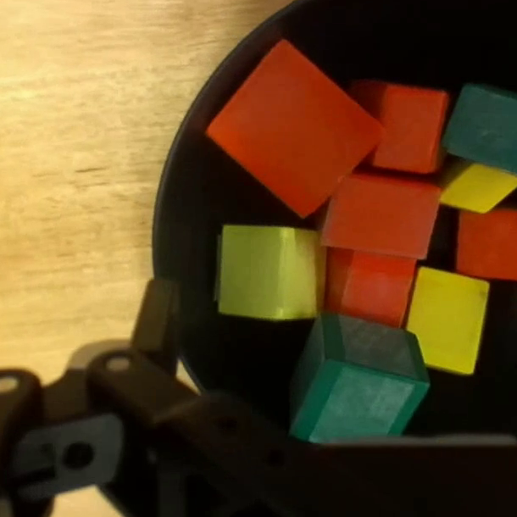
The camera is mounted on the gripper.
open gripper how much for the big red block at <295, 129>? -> 46 mm.
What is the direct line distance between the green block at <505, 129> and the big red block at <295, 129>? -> 70 mm.
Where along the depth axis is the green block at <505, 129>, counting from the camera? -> 207 mm.
